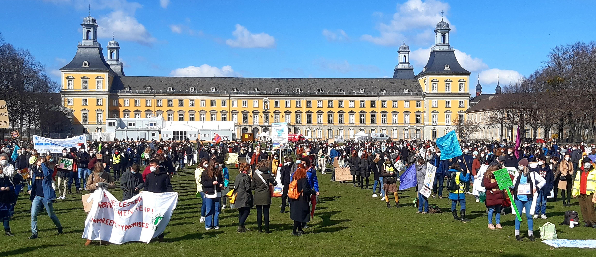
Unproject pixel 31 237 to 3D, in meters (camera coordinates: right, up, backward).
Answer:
(-5.49, -2.25, -10.50)

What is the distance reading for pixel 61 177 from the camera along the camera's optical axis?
17.1 m

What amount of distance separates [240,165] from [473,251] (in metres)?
4.95

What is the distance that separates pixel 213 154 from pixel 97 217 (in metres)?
13.2

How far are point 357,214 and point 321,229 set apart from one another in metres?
2.42

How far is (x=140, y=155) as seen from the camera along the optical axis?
101ft

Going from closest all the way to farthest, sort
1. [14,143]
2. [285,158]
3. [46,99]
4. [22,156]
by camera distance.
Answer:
[285,158] → [22,156] → [14,143] → [46,99]

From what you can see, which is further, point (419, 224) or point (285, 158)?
point (285, 158)

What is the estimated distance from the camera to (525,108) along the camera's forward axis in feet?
185

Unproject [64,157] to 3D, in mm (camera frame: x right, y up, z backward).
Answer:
(-8610, -1062, -18750)

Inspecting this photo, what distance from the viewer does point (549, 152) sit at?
29.7 m

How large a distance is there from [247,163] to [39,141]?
15046mm

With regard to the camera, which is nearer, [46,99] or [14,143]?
[14,143]

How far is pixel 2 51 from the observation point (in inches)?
1858

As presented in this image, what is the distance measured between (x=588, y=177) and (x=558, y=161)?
8890 millimetres

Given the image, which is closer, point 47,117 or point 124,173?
point 124,173

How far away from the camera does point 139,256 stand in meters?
9.01

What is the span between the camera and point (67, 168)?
16.9 metres

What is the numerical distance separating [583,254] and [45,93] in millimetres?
76101

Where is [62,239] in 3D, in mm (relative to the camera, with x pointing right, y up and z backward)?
(-4863, -2289, -10516)

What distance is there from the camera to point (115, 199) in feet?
32.7

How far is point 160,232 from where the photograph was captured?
10203 mm

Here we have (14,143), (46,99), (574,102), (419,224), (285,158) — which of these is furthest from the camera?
(46,99)
